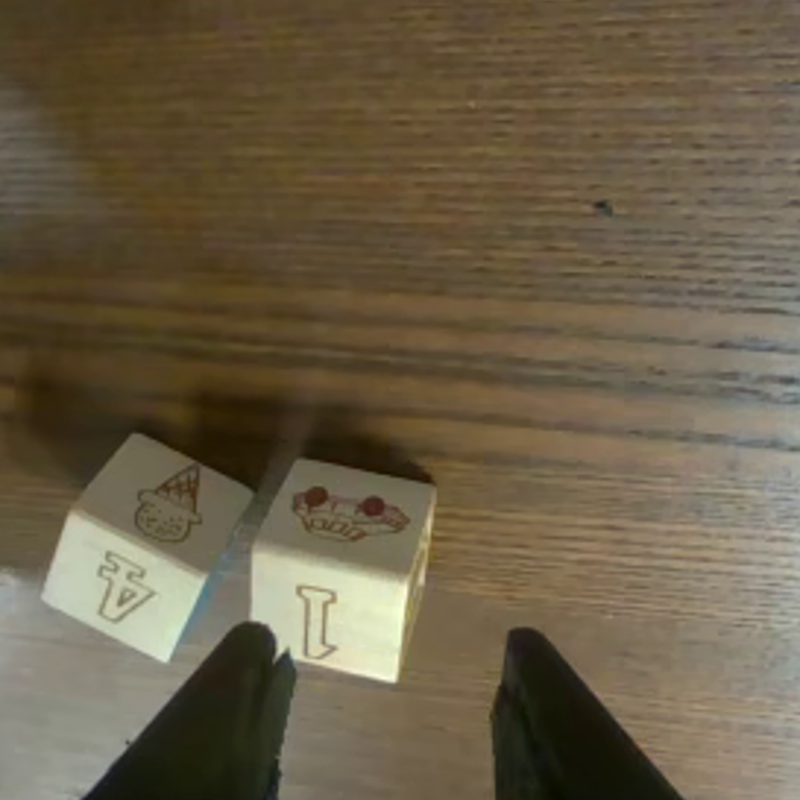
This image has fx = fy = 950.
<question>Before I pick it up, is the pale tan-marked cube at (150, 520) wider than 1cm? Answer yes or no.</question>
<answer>yes</answer>
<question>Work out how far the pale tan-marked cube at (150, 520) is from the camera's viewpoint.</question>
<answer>Roughly 19cm.</answer>
